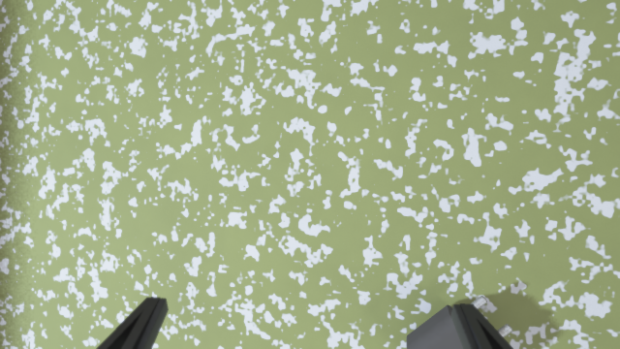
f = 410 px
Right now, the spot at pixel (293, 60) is 18.0 cm from the gripper tips.
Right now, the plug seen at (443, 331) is 13.5 cm from the gripper tips.
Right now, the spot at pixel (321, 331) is 15.9 cm from the gripper tips.
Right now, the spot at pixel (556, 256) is 17.6 cm from the gripper tips.
